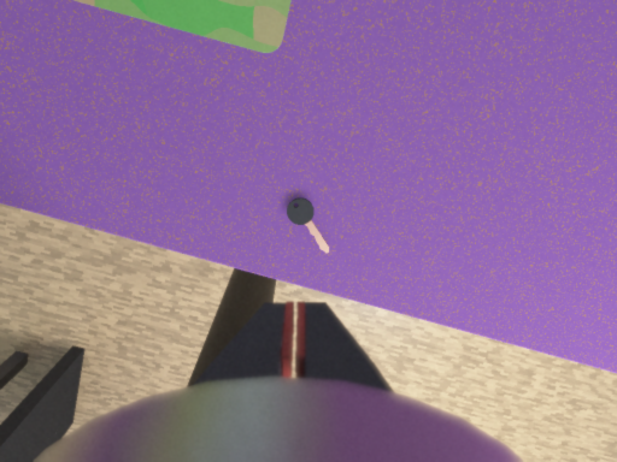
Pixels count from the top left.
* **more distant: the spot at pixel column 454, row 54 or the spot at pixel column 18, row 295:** spot at pixel column 18, row 295
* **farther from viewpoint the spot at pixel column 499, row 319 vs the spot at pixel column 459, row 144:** spot at pixel column 499, row 319
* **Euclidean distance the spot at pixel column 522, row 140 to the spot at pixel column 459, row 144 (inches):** 1.8
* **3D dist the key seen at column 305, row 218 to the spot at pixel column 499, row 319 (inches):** 7.5
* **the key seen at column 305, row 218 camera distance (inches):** 12.2
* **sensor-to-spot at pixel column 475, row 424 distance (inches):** 59.7
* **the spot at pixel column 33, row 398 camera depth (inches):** 45.0
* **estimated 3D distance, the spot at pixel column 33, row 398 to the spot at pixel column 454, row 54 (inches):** 54.3
